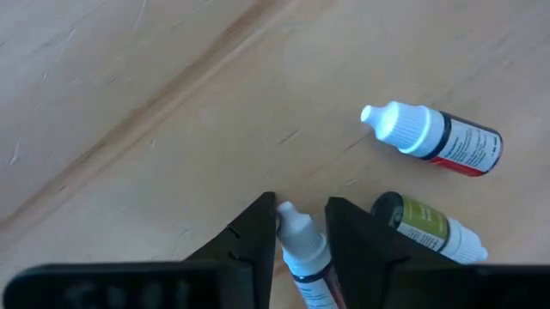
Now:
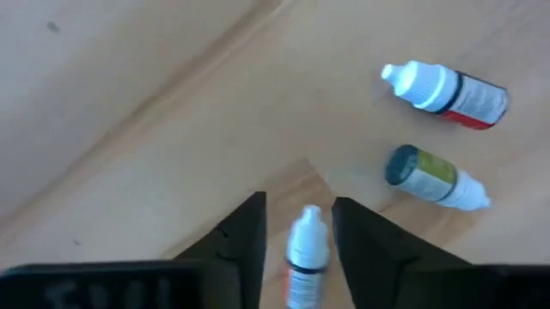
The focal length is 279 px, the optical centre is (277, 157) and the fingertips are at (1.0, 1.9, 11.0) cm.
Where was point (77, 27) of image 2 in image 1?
out of view
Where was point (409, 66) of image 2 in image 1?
[390, 108]
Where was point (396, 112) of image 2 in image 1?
[379, 156]
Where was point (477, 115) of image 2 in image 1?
[469, 162]
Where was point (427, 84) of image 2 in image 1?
[411, 128]
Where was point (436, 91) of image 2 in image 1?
[422, 135]
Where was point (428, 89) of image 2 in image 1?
[413, 133]
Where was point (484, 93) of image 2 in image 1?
[475, 138]
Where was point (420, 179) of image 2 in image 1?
[409, 233]
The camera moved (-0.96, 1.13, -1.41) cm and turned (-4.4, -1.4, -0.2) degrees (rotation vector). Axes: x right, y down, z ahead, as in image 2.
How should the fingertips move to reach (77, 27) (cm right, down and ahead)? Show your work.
Same point in image 1: out of view, so can't triangulate
Depth ≈ 10.5 cm
Right of the camera = (x − centre x) × depth / focal length = (77 − 277) × 10.5 / 279 = -7.5 cm
Down from the camera = (y − centre y) × depth / focal length = (27 − 157) × 10.5 / 279 = -4.9 cm
From the fingertips = (right, down, depth) − fingertips = (-7.5, -4.9, 10.5) − (1.0, 1.9, 11.0) = (-8.5, -6.8, -0.5) cm
Between the fingers? no
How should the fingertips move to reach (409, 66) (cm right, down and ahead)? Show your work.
Same point in image 1: (390, 108)
Lens distortion: small
Corrected for the turn = (390, 108) rotated by (4.4, 1.4, 0.2) degrees = (400, 85)
Shift in y = 85 − 66 = 19 px
Pixels from centre = 85 − 157 = -72 px
Depth = (focal length × move down − pixels from centre × move ahead) / shift = (279 × 1.13 − (-72) × (-1.41)) / 19 = (315.27 − 101.52) / 19 = 213.75 / 19 = 11.2 cm
Right of the camera = (x − centre x) × depth / focal length = (409 − 277) × 11.2 / 279 = 5.3 cm
Down from the camera = (y − centre y) × depth / focal length = (66 − 157) × 11.2 / 279 = -3.7 cm
From the fingertips = (right, down, depth) − fingertips = (5.3, -3.7, 11.2) − (1.0, 1.9, 11.0) = (4.3, -5.6, 0.2) cm
Between the fingers? no
